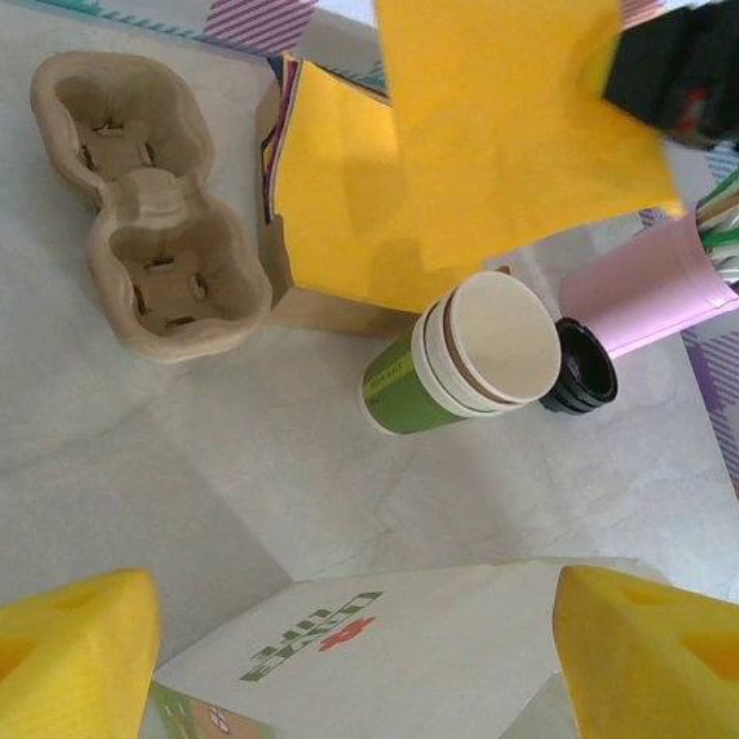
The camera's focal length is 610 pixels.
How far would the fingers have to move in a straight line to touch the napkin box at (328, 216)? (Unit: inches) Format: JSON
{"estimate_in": 16.2}
